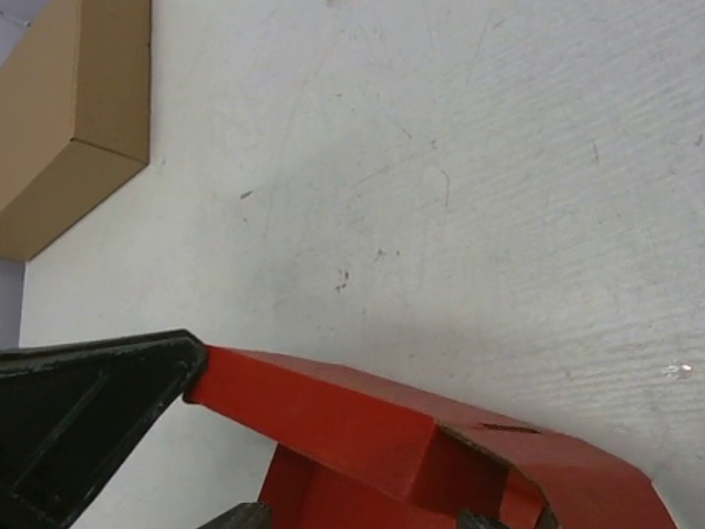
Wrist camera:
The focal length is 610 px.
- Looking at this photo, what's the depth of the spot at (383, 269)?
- around 29.1 cm
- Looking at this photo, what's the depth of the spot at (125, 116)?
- around 48.6 cm
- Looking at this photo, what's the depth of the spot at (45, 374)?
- around 21.7 cm
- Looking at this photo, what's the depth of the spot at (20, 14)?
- around 76.6 cm
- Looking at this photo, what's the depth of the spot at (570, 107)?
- around 23.7 cm
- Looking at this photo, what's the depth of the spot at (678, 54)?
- around 21.1 cm
